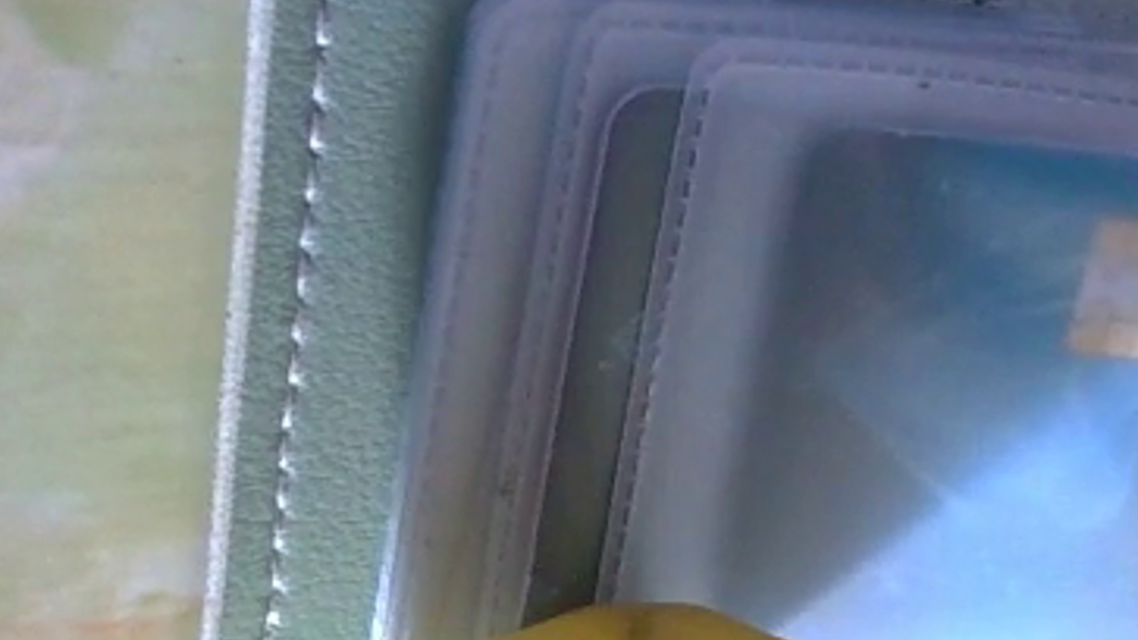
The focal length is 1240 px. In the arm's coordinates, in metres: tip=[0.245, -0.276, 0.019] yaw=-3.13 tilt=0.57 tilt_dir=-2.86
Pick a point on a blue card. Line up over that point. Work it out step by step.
Blue card: at (1032, 400)
Going straight down, the gripper lands at: (637, 594)
Offset right in the image ≈ 0.034 m
Offset up in the image ≈ 0.011 m
Image right, in the arm's axes = (cos(yaw), sin(yaw)) = (cos(-3.13), sin(-3.13)) = (-1.000, -0.012)
Image up, in the arm's axes = (-sin(yaw), cos(yaw)) = (0.012, -1.000)
Move = offset right × image right + offset up × image up = 0.034 × (-1.000, -0.012) + 0.011 × (0.012, -1.000) = (-0.034, -0.011) m
Target = tip + move = (0.245, -0.276) + (-0.034, -0.011) = (0.211, -0.287) m
Distance to move = √((-0.034)² + (-0.011)²) = 0.036 m
Lined up before moving (within 0.02 m)? 0.036 ≥ 0.02, so no
